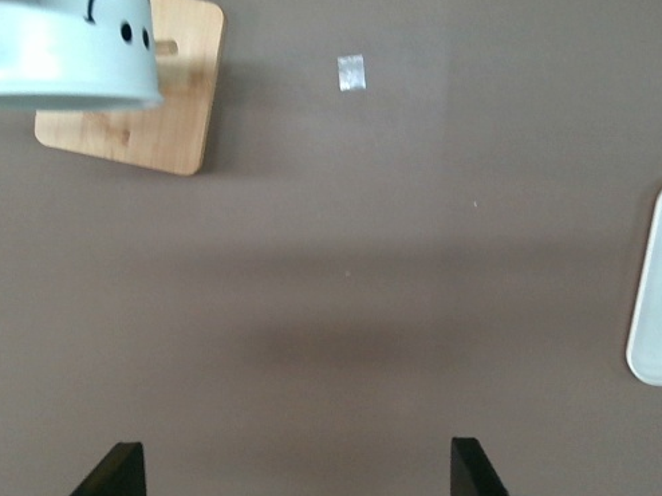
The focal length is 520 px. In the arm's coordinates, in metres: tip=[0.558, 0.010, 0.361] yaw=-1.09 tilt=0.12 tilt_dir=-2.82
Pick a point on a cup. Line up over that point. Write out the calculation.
Cup: at (48, 18)
Going straight down, the gripper lands at: (330, 240)
Offset right in the picture ≈ -0.108 m
Offset up in the picture ≈ 0.150 m
Picture right, in the arm's axes = (cos(yaw), sin(yaw)) = (cos(-1.09), sin(-1.09)) = (0.462, -0.887)
Picture up, in the arm's axes = (-sin(yaw), cos(yaw)) = (0.887, 0.462)
Move = offset right × picture right + offset up × picture up = -0.108 × (0.462, -0.887) + 0.150 × (0.887, 0.462) = (0.083, 0.165) m
Target = tip + move = (0.558, 0.010) + (0.083, 0.165) = (0.641, 0.175) m
Distance to move = √(0.083² + 0.165²) = 0.185 m
Already lined up (within 0.02 m)? 0.185 ≥ 0.02, so no
